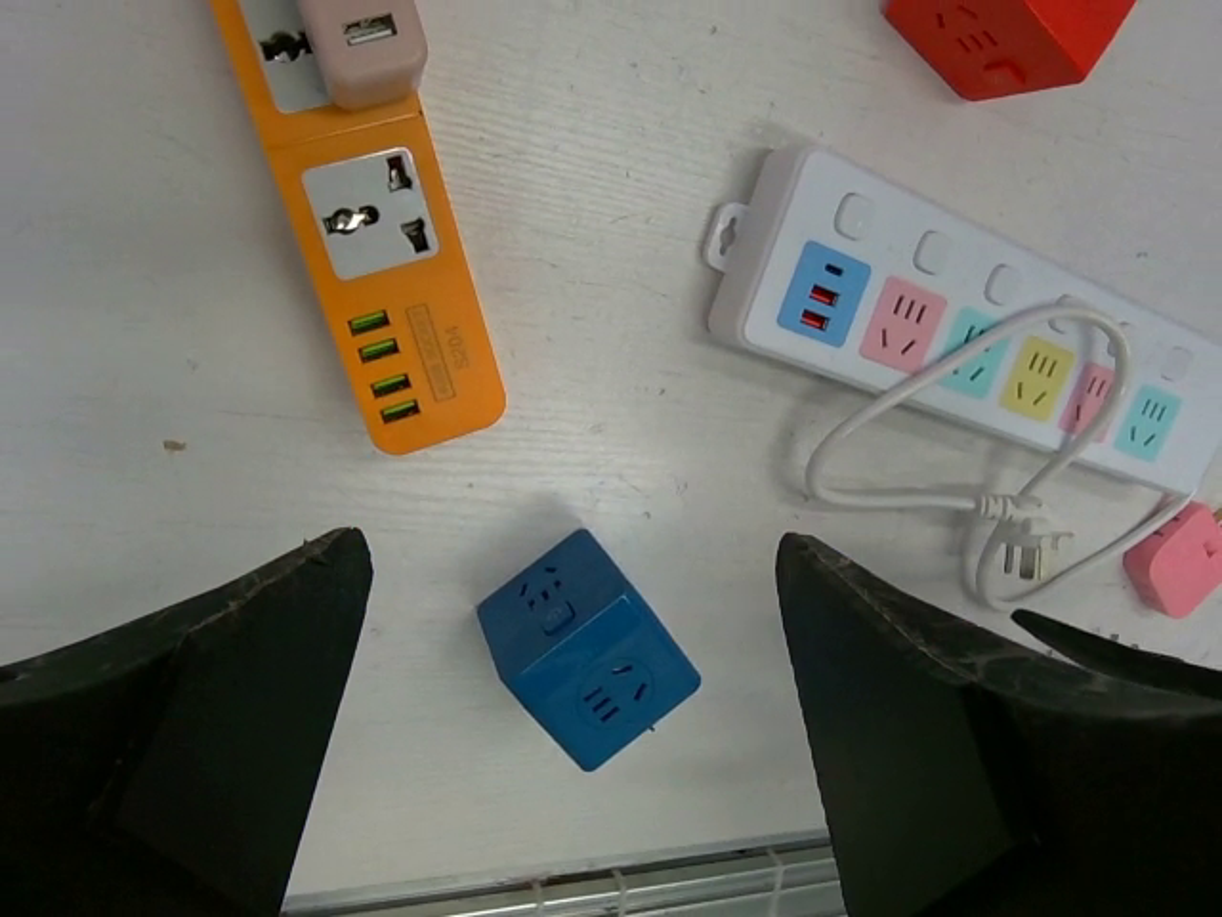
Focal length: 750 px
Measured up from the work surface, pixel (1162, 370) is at 30 millimeters.
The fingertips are 155 millimeters off the work surface.
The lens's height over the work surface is 286 millimeters.
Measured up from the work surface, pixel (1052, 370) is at 30 millimeters.
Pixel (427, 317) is 31 millimeters above the work surface.
